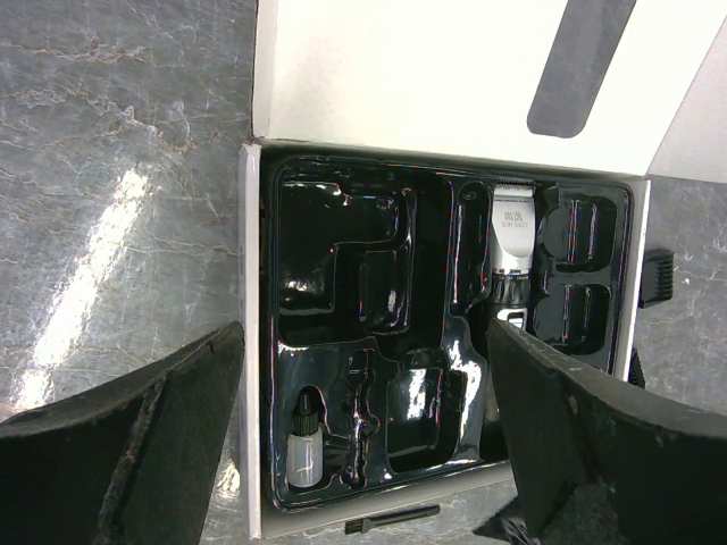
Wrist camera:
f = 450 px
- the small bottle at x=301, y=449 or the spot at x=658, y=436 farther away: the small bottle at x=301, y=449
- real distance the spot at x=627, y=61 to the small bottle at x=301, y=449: 287 mm
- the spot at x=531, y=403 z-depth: 107 mm
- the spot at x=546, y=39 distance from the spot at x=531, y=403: 201 mm
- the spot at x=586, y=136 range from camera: 269 mm
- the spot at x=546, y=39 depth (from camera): 227 mm
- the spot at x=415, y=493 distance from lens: 275 mm
